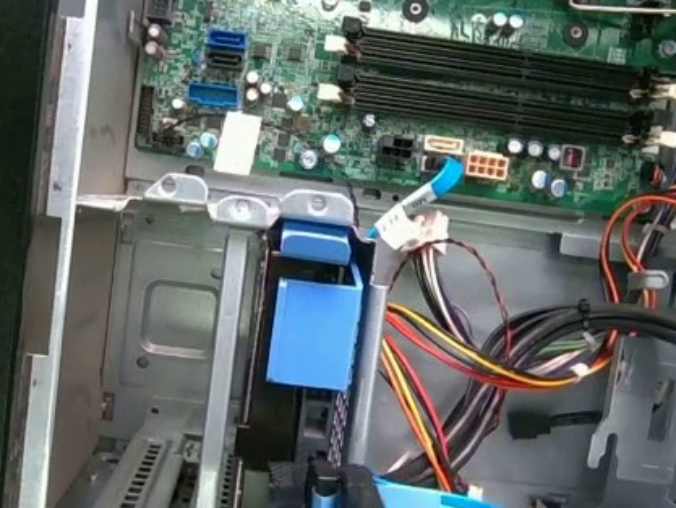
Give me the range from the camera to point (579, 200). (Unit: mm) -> It's roughly 312 millimeters from the lens.
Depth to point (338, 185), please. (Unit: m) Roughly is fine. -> It's about 0.30 meters away.
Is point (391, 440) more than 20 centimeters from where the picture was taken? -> yes
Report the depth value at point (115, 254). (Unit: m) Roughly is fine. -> 0.30 meters from the camera.
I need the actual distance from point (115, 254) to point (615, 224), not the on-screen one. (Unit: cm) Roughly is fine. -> I get 24 centimeters.
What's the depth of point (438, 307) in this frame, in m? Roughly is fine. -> Somewhere near 0.29 meters.
